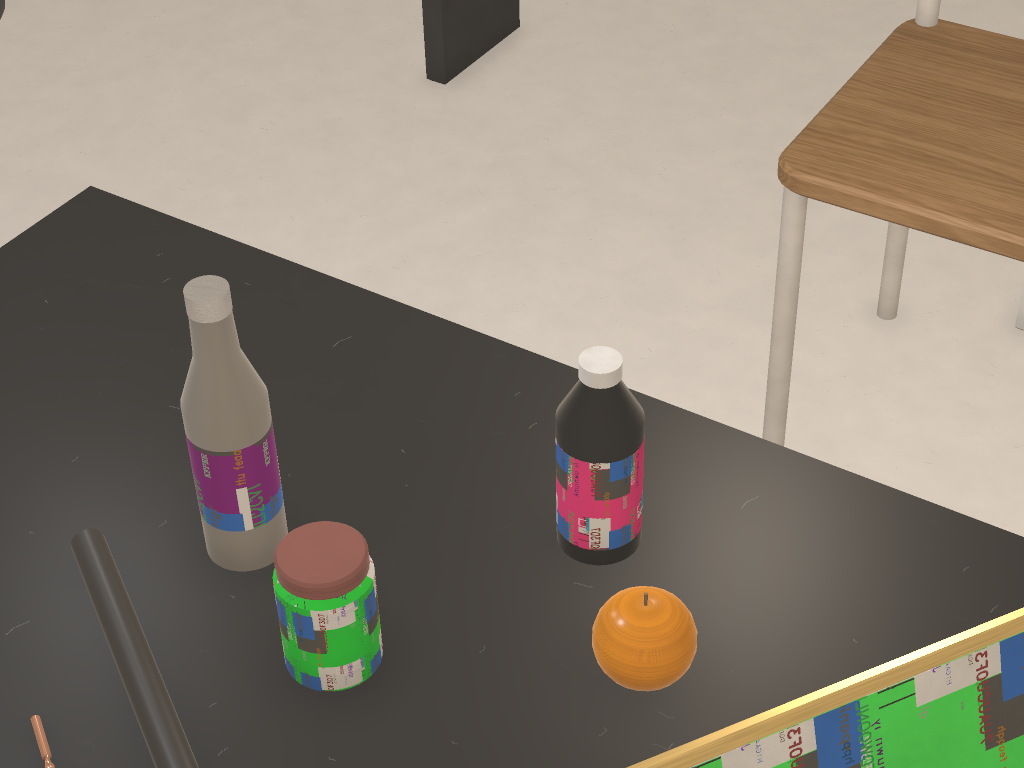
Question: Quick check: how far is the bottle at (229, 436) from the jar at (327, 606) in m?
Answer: The distance separating the bottle at (229, 436) and the jar at (327, 606) is roughly 0.14 m.

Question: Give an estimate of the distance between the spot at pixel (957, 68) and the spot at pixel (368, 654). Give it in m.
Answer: The vector from the spot at pixel (957, 68) to the spot at pixel (368, 654) has a length of 1.28 m.

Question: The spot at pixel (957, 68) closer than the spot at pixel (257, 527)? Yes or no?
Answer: No

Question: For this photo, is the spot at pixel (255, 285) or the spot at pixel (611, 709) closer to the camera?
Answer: The spot at pixel (255, 285) and the spot at pixel (611, 709) differ in depth, and the closer of them is the spot at pixel (611, 709).

